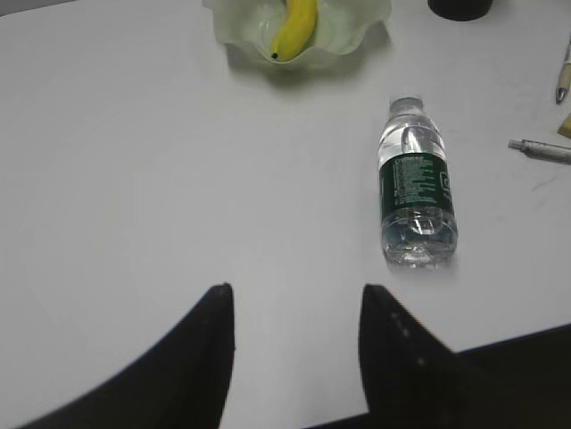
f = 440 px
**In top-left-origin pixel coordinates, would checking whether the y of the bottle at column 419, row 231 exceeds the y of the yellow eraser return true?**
yes

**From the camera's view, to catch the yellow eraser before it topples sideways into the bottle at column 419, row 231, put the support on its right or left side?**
left

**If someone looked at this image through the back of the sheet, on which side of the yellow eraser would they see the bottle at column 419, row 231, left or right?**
right

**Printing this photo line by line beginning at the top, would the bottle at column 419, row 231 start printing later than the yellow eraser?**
yes

